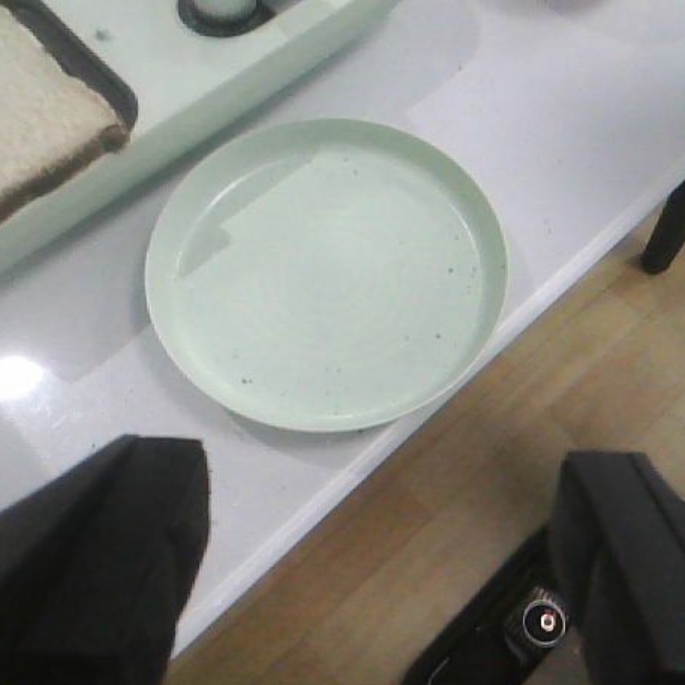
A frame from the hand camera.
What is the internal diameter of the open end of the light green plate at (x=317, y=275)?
roughly 172mm
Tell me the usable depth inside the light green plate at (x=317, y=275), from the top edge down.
roughly 16mm
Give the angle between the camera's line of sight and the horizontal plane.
roughly 67°
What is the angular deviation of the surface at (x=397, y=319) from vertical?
roughly 88°
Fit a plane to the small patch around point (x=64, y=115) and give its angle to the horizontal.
roughly 5°
